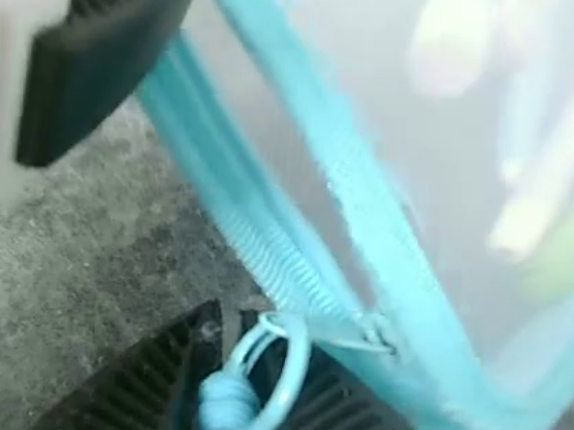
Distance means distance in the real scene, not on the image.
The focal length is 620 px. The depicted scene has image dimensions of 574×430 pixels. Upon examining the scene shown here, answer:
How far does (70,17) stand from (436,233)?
6.19 inches

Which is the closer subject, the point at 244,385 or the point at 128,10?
the point at 128,10

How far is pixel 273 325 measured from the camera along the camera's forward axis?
113mm

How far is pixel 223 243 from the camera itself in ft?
0.66

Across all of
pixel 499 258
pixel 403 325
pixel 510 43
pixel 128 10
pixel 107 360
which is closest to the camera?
pixel 128 10

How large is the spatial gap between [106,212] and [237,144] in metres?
0.09

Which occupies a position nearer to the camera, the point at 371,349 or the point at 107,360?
the point at 371,349

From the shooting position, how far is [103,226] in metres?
0.20

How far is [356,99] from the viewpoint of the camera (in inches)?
8.74

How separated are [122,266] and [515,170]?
0.462ft

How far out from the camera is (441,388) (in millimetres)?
111

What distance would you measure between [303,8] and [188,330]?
5.91 inches

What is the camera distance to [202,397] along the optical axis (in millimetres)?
113

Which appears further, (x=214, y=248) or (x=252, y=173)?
(x=214, y=248)

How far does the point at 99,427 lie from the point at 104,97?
4.8cm

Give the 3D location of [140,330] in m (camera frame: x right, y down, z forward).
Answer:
(-0.046, 0.036, 0.191)

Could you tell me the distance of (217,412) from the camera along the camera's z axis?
0.357ft

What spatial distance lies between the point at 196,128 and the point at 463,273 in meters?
0.12

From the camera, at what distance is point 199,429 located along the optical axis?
0.11 metres

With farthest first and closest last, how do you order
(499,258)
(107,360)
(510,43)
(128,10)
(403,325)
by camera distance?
1. (510,43)
2. (499,258)
3. (107,360)
4. (403,325)
5. (128,10)

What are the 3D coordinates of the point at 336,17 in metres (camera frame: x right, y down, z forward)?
(0.018, -0.073, 0.231)

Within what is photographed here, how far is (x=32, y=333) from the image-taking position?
18.7 centimetres

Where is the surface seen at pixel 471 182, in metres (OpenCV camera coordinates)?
(0.065, -0.011, 0.219)
